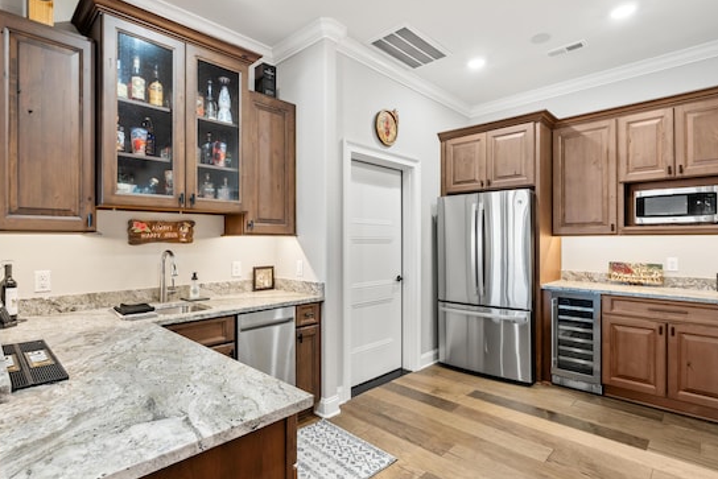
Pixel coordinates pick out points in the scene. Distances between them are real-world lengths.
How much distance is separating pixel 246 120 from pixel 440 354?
9.82ft

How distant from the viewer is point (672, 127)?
3384mm

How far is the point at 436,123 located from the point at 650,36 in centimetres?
191

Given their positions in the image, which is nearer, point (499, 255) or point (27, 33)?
point (27, 33)

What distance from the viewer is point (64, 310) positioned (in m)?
2.33

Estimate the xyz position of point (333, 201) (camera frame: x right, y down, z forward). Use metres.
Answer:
(-0.20, -0.30, 3.11)

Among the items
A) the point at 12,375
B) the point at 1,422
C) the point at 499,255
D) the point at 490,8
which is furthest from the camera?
the point at 499,255

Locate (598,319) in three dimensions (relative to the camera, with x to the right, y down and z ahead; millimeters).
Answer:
(2031, 682, 3449)

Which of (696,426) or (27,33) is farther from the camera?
(696,426)

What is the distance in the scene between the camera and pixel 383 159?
3.66 meters

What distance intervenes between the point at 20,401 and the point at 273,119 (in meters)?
2.51

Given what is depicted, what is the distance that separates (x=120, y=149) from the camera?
7.50 ft

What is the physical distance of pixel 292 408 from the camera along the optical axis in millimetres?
1052

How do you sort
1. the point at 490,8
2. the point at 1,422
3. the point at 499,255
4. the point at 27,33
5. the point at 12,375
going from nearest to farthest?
1. the point at 1,422
2. the point at 12,375
3. the point at 27,33
4. the point at 490,8
5. the point at 499,255

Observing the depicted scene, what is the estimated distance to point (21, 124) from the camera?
1.97 meters

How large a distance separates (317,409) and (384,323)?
1.15 metres

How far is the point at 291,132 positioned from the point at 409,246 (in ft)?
5.47

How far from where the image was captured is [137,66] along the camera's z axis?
2362mm

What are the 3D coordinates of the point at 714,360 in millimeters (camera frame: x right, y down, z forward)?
(2574, 878, 2972)

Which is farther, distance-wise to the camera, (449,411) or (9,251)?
(449,411)

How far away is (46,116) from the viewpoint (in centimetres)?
204

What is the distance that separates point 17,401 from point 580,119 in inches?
172

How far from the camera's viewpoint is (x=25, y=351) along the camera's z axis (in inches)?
58.4
